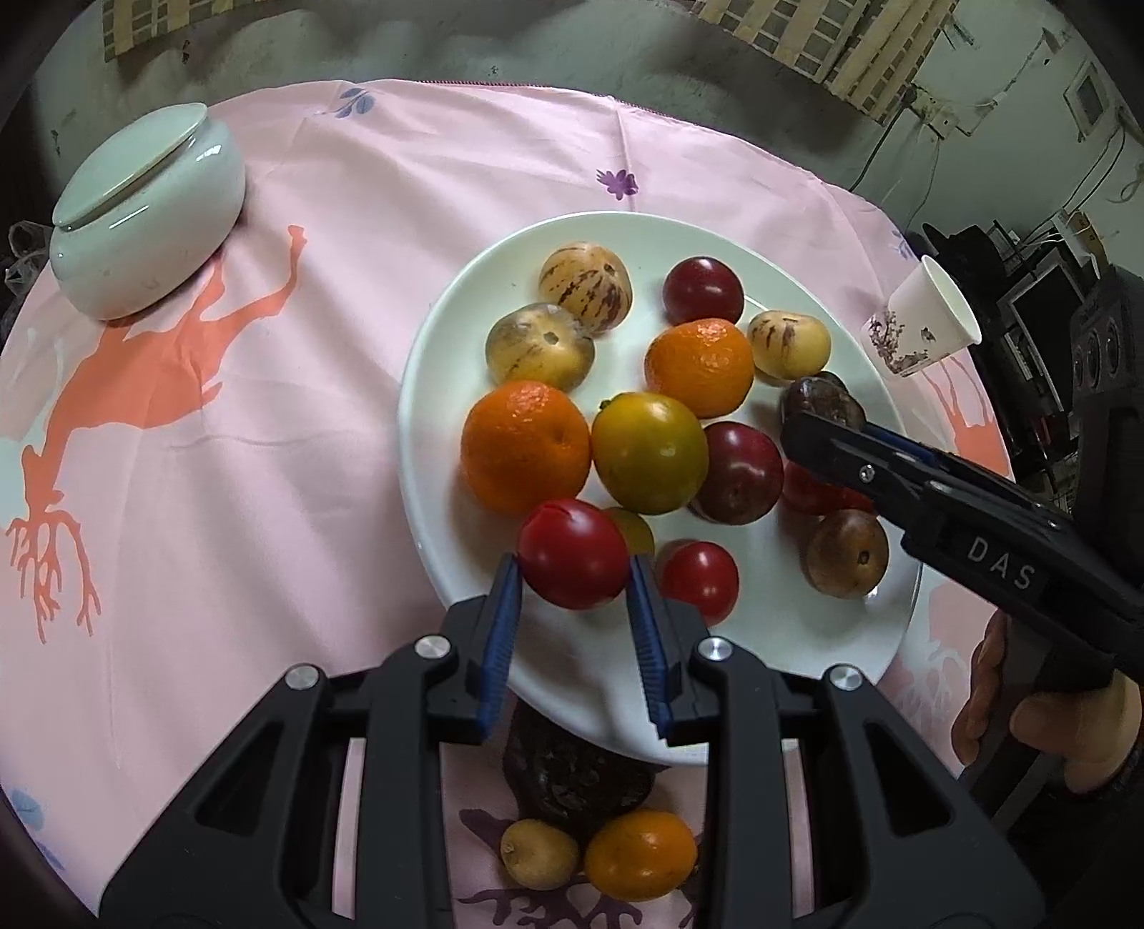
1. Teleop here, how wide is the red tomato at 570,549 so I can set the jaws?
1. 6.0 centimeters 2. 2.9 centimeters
2.
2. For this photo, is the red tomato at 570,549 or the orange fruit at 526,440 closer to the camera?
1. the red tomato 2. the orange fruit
1.
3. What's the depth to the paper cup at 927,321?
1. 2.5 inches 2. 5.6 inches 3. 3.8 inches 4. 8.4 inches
4.
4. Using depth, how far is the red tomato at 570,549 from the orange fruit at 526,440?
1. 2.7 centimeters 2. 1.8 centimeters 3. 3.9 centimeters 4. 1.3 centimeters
3.
